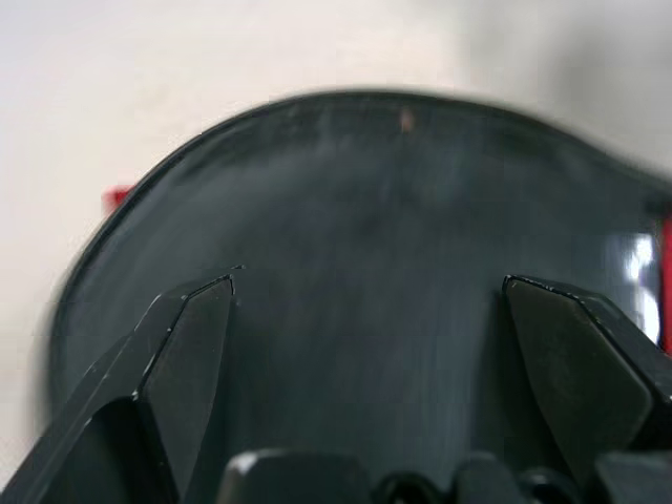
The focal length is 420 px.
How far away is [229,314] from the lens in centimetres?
10.6

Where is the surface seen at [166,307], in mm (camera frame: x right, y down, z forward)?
(-30, 9, 74)

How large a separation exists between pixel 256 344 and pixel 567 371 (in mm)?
67

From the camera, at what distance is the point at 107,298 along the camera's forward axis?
0.111 meters

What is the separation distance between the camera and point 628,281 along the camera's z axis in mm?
108

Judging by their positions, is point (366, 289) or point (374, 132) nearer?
point (366, 289)

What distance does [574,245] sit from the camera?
113 millimetres

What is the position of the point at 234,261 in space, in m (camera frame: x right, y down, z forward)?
(-0.028, 0.001, 0.116)

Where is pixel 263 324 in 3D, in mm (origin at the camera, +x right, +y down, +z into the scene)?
(-18, 17, 105)

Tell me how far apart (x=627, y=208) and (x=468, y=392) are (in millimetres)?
75

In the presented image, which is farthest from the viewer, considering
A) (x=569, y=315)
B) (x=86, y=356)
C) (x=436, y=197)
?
(x=436, y=197)

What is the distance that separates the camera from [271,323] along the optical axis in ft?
0.345

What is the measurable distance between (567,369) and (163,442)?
0.070 m

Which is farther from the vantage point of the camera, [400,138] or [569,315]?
[400,138]

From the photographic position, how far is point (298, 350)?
0.331 ft

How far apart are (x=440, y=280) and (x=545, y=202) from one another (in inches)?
1.69

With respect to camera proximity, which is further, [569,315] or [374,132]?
[374,132]

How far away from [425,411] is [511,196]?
6.9 cm

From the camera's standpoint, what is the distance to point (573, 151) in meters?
0.131

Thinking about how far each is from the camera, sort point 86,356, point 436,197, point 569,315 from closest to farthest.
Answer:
point 569,315 < point 86,356 < point 436,197

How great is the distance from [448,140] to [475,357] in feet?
0.245

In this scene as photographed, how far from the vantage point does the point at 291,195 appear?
0.128m

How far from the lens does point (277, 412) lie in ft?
0.304
